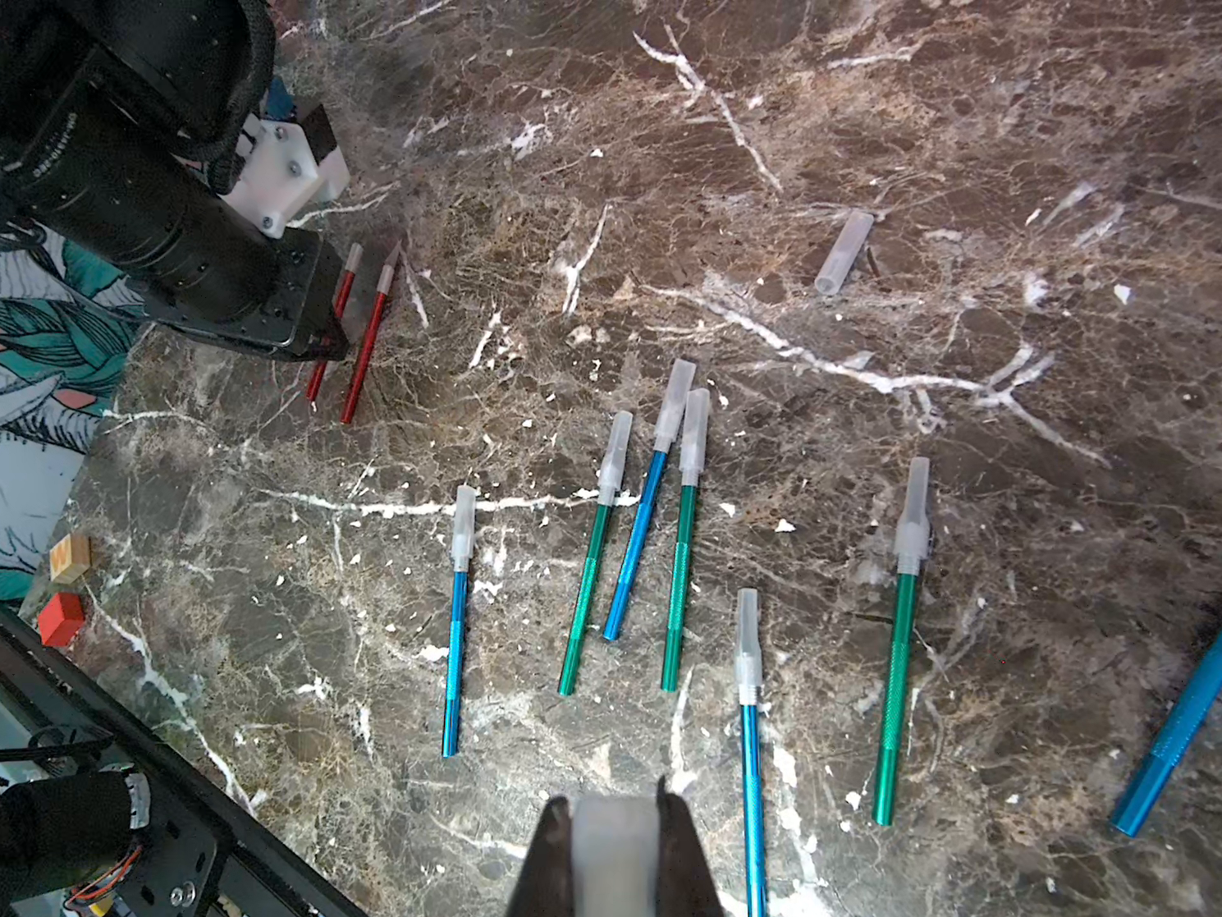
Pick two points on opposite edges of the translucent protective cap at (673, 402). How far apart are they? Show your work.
Physical size ≈ 4.8 cm
Edge pixels: (660, 450), (686, 360)
Apparent size = √((686 - 660)² + (450 - 360)²) = 94 px
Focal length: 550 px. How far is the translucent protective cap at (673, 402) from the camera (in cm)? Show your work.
Distance = focal length × physical size / apparent size = 550 × 4.8 / 94 = 28.1 cm
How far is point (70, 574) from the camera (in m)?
0.48
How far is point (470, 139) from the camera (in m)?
0.41
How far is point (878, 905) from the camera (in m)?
0.22
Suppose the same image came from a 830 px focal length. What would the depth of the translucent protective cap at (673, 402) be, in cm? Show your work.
Distance = focal length × physical size / apparent size = 830 × 4.8 / 94 = 42.4 cm
